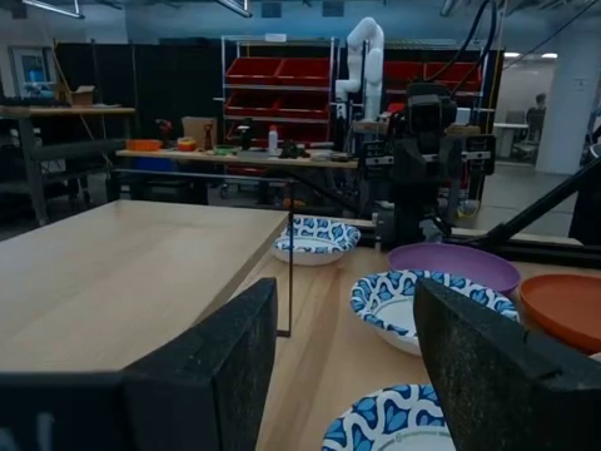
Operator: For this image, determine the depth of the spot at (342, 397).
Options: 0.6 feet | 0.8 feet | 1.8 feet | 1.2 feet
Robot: 1.2 feet
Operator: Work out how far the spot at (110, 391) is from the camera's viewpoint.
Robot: 0.1 feet
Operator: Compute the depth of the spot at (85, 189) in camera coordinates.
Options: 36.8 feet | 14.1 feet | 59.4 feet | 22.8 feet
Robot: 14.1 feet
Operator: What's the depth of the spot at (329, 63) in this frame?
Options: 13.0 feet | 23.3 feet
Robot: 13.0 feet
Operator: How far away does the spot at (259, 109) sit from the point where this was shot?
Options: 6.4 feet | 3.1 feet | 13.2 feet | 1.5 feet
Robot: 13.2 feet
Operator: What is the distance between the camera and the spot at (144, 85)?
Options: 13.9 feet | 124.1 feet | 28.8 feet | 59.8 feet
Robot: 13.9 feet
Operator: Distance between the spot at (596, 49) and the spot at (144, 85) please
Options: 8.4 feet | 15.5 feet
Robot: 15.5 feet
